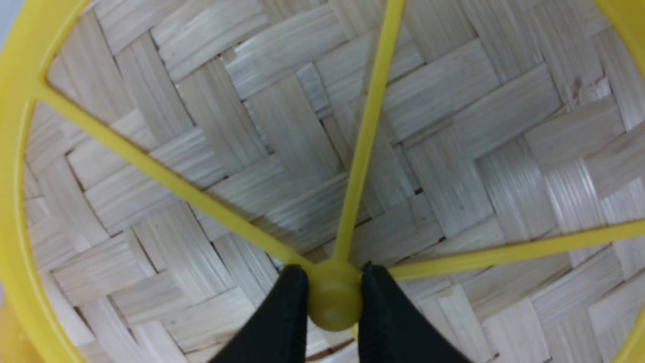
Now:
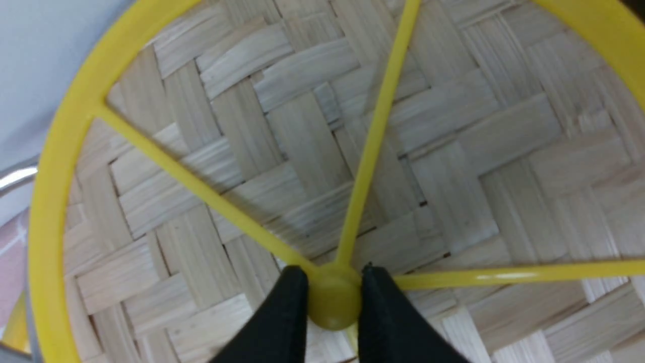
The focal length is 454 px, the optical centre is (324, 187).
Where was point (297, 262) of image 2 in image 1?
moved
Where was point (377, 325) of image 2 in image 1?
on the gripper
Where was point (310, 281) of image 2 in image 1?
on the gripper
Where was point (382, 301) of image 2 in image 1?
on the gripper
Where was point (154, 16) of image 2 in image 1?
out of view
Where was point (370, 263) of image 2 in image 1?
on the gripper
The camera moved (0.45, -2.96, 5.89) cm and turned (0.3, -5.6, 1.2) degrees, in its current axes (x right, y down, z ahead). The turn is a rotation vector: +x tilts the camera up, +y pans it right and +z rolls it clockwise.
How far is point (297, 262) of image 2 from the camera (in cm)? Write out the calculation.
In image 1: it moved, so can't triangulate
Estimated depth: about 11.6 cm
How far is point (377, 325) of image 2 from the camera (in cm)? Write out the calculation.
In image 1: it moves with the camera, so can't triangulate
Estimated depth: about 9.1 cm
